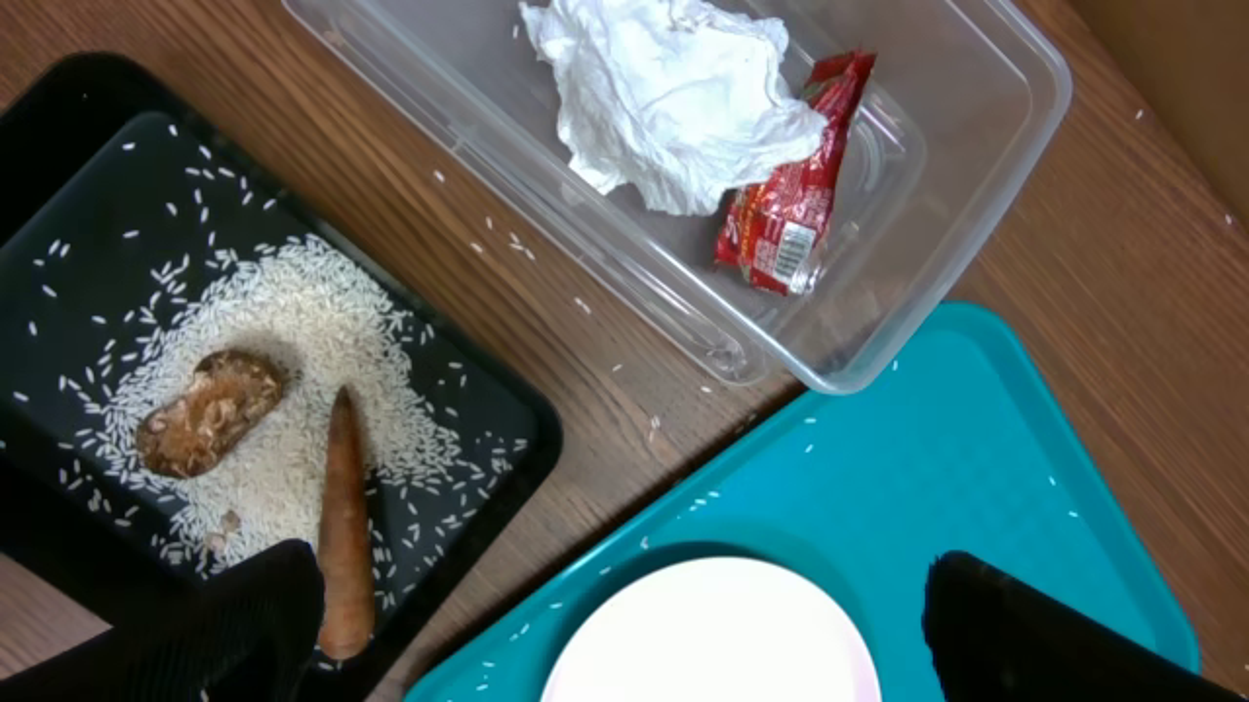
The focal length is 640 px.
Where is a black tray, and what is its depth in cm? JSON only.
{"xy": [84, 192], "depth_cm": 29.2}
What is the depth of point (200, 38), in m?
0.304
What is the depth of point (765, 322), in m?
0.350
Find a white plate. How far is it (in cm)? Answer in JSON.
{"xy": [726, 632], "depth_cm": 34.0}
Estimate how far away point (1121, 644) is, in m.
0.066
